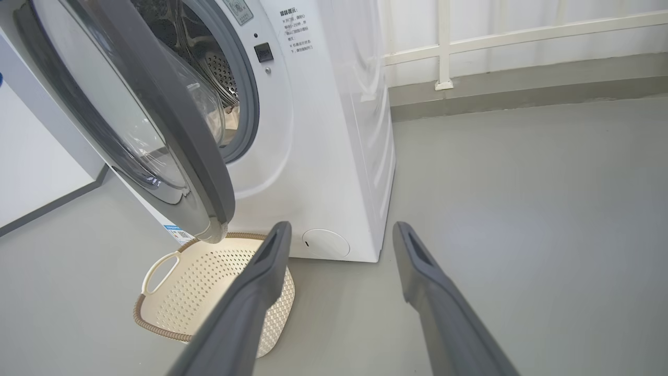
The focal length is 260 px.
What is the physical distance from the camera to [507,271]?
1.584ft

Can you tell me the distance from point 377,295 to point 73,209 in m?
1.667

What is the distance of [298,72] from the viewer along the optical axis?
0.333m

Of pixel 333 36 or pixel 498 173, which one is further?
pixel 498 173

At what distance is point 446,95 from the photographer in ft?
3.301

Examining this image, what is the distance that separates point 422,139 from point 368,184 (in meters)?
0.558

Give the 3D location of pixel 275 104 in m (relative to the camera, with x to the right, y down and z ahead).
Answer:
(-0.088, -0.126, 0.391)

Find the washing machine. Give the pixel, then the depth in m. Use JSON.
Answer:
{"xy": [323, 156], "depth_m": 0.408}

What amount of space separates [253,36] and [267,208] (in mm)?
312

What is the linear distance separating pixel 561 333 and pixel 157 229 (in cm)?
114.2

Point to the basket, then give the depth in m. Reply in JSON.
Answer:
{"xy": [209, 271], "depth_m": 0.629}

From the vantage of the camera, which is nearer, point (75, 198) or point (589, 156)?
point (589, 156)

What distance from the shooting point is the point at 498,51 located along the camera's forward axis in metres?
1.032

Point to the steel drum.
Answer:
[209, 57]

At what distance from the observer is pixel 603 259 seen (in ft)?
1.474

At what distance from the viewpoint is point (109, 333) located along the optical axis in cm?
61.0

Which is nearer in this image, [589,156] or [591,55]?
[589,156]

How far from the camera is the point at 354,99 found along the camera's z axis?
1.322ft

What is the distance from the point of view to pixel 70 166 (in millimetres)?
1303

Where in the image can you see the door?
(172, 119)

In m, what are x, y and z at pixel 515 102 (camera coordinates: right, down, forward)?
(0.679, -0.313, 0.931)
